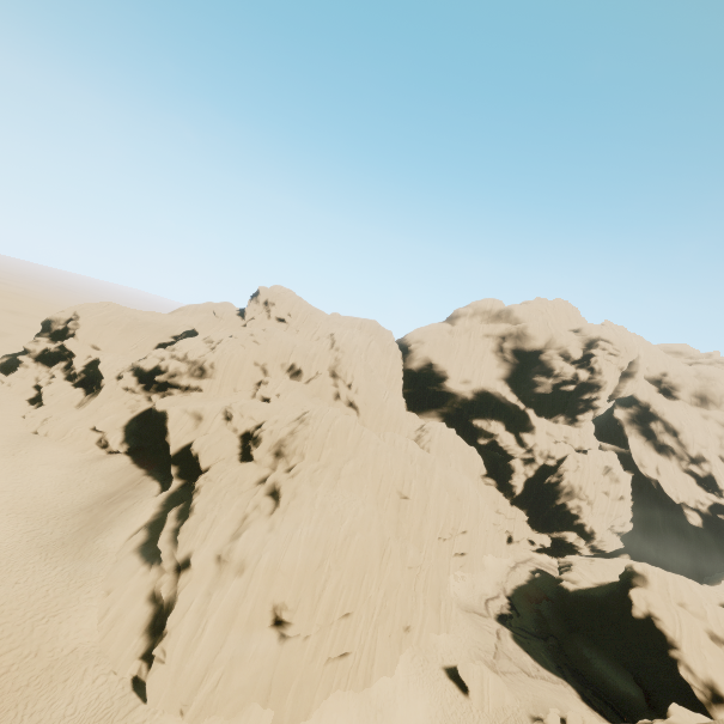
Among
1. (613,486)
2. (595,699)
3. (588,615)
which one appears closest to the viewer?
(595,699)

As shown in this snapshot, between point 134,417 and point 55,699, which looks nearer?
point 55,699

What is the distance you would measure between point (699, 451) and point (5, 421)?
103740 mm

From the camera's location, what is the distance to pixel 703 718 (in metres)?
25.2

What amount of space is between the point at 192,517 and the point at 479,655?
28083mm

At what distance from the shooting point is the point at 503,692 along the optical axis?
101 ft

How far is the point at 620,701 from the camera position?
110 feet

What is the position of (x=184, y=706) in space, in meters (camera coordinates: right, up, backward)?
(-8.89, -17.28, -19.24)

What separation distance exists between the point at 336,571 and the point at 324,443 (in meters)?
11.2

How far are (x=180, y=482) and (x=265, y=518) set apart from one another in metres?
12.7

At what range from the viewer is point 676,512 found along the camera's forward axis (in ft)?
210

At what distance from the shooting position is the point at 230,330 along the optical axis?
59.7 m

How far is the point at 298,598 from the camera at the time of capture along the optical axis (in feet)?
78.0

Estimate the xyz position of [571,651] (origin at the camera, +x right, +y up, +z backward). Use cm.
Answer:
(2021, -2802, -3785)

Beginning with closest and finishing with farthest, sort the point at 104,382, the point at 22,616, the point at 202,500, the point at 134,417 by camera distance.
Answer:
1. the point at 22,616
2. the point at 202,500
3. the point at 134,417
4. the point at 104,382

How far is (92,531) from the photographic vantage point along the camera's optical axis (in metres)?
28.6

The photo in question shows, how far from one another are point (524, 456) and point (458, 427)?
12.0 metres

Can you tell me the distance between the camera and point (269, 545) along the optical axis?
81.4 ft

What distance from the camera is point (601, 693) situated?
34.7 metres

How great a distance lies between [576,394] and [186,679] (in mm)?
64306

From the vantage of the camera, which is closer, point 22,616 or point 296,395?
point 22,616

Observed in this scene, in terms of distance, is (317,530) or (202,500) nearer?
(317,530)

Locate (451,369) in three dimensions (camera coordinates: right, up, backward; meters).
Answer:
(16.46, -1.36, -70.95)
